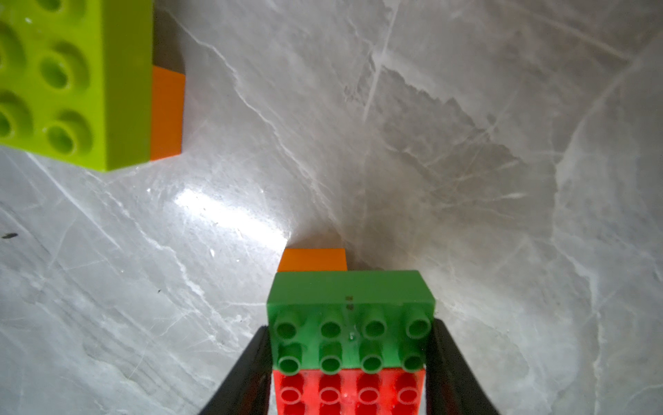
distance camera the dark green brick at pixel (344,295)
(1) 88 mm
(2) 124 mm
(1)
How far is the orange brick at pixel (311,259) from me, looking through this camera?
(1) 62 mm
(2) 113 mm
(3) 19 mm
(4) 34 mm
(2)
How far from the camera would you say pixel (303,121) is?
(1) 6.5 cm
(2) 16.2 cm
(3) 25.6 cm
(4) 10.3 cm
(4)
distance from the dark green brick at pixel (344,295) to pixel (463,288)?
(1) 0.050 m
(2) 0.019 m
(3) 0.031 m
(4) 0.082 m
(4)
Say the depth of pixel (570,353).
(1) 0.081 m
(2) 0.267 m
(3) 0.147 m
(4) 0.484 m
(3)
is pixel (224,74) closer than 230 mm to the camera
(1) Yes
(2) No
(1)
